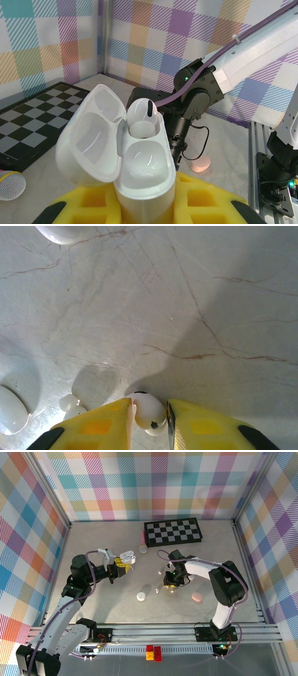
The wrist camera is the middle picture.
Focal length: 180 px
> For the loose earbud at <149, 405> and the marbled table at <186, 310>, whose distance to the camera is larger?
The loose earbud
